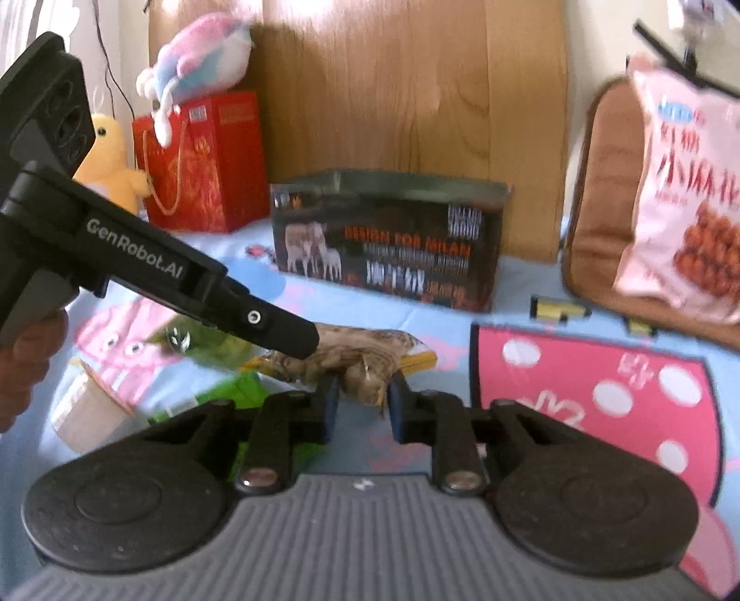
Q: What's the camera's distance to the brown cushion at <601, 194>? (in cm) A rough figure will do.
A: 31cm
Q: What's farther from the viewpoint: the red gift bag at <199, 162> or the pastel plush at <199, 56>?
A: the red gift bag
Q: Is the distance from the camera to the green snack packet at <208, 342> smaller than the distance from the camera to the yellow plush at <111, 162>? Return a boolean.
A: true
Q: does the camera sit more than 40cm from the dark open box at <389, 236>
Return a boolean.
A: false
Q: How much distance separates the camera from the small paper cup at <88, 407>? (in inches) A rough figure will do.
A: 5in
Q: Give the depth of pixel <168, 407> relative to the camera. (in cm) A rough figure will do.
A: 18cm
